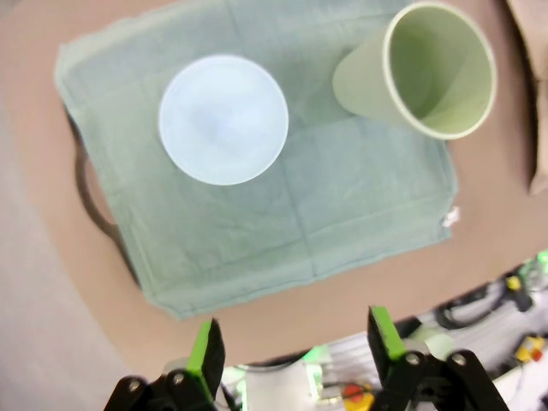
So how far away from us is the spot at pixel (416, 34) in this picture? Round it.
0.19m.
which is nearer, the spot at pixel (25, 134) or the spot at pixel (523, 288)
The spot at pixel (25, 134) is nearer the lens.
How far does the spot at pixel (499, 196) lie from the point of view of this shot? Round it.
The camera is 0.37m from the spot at pixel (499, 196).
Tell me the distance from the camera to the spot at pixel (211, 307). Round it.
I'd estimate 0.38m.
